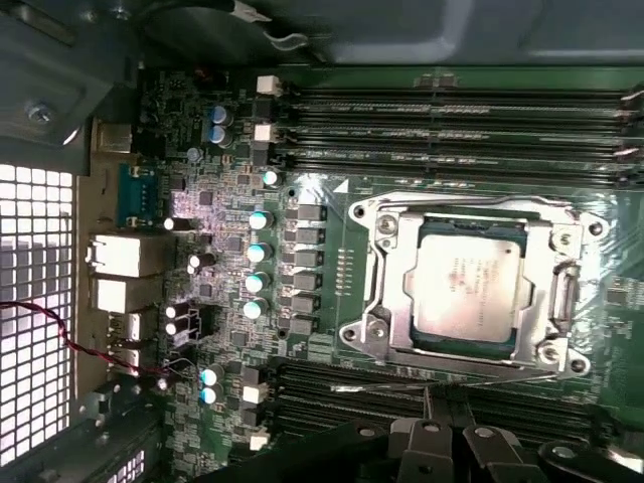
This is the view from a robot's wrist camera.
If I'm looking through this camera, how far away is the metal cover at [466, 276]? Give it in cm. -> 16.1 centimeters
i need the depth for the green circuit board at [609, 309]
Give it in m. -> 0.155 meters
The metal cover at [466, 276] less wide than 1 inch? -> No
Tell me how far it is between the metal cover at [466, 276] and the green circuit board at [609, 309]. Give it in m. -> 0.056 meters
